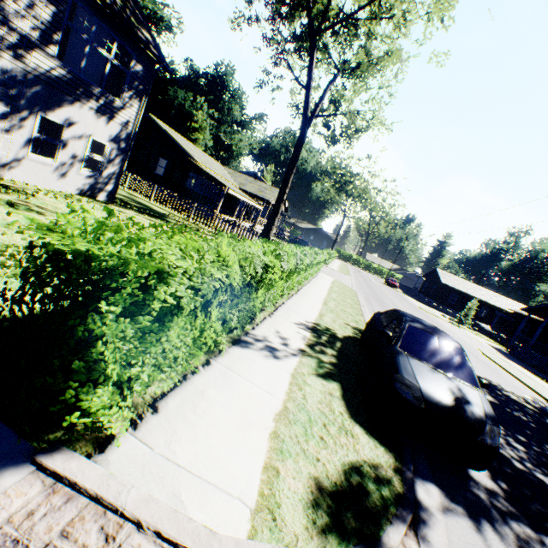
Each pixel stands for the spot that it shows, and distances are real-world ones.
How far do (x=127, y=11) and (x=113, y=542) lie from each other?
1609cm

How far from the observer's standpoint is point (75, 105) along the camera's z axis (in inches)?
407

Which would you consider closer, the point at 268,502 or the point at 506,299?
the point at 268,502

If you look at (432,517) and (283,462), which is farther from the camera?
(432,517)

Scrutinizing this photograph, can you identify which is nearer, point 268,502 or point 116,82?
point 268,502

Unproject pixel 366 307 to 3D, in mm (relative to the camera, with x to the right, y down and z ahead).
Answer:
(5494, 2000, 16203)

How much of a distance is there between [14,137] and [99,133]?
3.13m

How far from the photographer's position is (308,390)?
4492 millimetres

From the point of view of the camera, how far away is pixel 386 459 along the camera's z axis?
368 cm

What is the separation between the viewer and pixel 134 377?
8.35 feet

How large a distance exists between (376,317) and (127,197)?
1697cm

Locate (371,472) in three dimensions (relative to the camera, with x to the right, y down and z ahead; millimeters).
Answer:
(1183, 2412, 3334)

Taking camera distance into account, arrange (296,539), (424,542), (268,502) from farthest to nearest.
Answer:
(424,542) → (268,502) → (296,539)

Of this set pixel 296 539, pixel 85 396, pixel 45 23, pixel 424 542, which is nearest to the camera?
pixel 85 396

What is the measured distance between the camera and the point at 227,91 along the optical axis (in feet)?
201

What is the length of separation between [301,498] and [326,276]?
20188mm

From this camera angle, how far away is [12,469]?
1.97 meters

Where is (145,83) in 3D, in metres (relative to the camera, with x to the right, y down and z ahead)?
(-5.86, -8.72, 12.54)

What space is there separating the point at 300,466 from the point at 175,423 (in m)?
1.42

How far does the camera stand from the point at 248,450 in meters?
2.88

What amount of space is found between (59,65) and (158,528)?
43.6 feet

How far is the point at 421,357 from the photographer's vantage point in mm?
5273

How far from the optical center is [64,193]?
10945 millimetres
